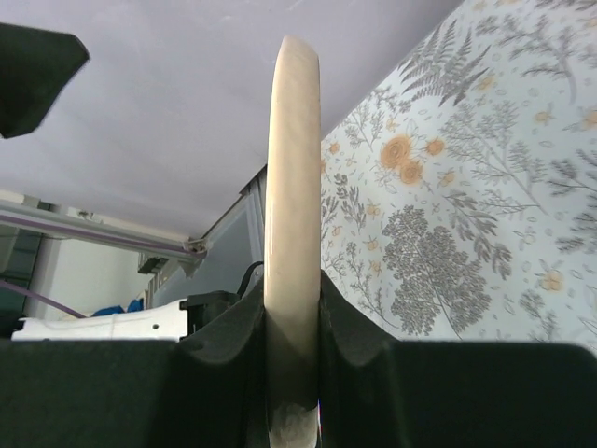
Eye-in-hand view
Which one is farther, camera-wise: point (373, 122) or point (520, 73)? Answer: point (373, 122)
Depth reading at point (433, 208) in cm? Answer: 40
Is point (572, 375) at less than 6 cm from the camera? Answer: Yep
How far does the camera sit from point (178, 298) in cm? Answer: 85
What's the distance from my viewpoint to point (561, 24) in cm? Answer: 34
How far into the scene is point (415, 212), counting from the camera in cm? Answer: 41
